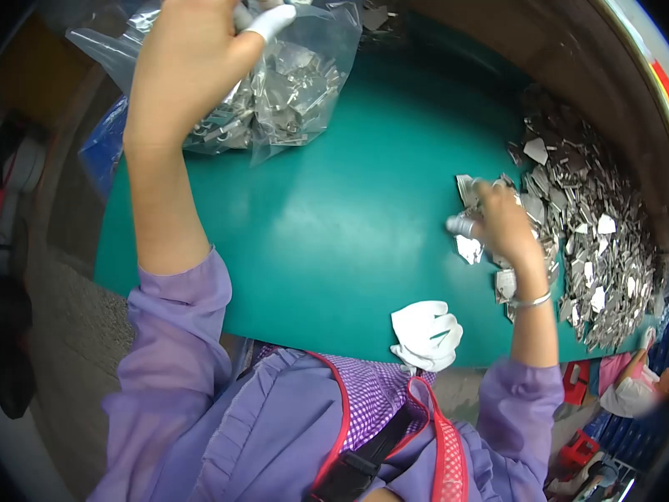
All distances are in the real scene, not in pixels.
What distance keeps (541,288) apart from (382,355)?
224 millimetres

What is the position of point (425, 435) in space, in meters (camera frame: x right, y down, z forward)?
(0.082, 0.166, 0.177)

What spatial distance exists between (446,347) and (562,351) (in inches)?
15.63

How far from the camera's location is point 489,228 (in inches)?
10.19

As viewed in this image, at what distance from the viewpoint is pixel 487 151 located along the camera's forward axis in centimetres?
36.5

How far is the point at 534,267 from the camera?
21.5 centimetres

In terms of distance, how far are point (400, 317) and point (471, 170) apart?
0.846 feet

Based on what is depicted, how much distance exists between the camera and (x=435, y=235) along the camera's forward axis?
0.346 m

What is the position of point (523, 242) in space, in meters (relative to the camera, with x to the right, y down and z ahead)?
(0.204, -0.010, 0.222)

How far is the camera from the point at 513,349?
25.8cm

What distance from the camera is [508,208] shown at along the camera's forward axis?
246 mm

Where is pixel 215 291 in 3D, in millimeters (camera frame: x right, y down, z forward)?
(-121, 41, 240)

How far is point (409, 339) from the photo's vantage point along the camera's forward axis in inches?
12.50

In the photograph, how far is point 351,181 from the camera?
1.082 ft

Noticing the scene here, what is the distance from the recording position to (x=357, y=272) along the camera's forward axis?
0.329m
